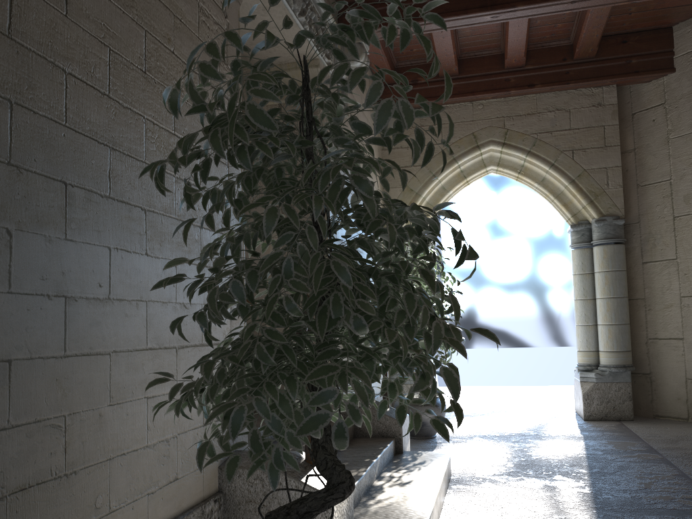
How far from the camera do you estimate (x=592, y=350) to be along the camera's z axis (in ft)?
17.5

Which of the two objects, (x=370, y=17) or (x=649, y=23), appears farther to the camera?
(x=649, y=23)

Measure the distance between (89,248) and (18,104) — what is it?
1.21ft

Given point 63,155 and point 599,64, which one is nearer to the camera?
point 63,155

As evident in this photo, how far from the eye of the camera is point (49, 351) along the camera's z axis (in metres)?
1.35

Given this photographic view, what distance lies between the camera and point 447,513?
9.00 ft

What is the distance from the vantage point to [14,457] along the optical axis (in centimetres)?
124

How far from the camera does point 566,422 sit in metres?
5.14

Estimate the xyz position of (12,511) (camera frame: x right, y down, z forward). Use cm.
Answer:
(-68, 46, 123)

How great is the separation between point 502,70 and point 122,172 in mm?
4575

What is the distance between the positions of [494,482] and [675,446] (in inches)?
63.2

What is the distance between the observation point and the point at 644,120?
17.4ft

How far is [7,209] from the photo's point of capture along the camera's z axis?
125cm

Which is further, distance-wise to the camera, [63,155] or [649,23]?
[649,23]

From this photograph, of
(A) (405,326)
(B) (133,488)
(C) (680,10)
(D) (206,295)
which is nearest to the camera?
(A) (405,326)

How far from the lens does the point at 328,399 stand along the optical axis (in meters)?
1.06

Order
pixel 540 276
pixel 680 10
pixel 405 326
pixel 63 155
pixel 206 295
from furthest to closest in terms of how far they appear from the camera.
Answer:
1. pixel 540 276
2. pixel 680 10
3. pixel 206 295
4. pixel 63 155
5. pixel 405 326

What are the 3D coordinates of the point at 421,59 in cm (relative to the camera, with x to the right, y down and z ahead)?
(70, -212, 557)

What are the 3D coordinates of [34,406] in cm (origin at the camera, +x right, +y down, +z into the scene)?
(-67, 26, 130)

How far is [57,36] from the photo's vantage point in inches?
55.9

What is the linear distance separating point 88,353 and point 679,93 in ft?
17.3

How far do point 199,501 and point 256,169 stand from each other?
120 cm

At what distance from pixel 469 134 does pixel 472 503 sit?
12.1 ft
